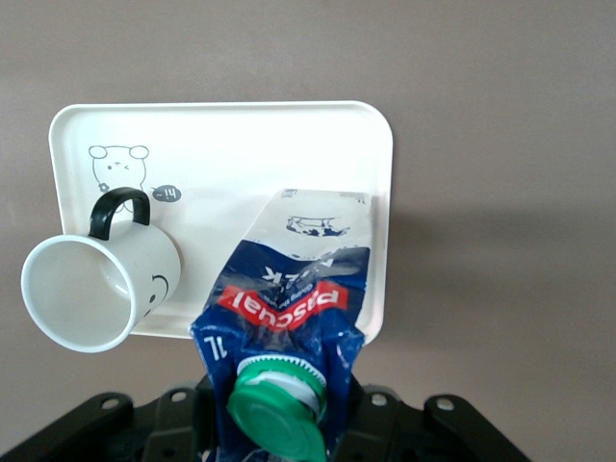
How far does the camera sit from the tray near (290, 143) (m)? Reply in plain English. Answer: About 0.319 m from the camera.
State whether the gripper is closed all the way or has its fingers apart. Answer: The gripper's fingers are apart, with the blue and white bag between them.
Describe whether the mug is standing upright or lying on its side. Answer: Lying on its side
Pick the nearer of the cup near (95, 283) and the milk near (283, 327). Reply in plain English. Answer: Going with the milk.
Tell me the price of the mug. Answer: I can't tell the mug's price from this photo.
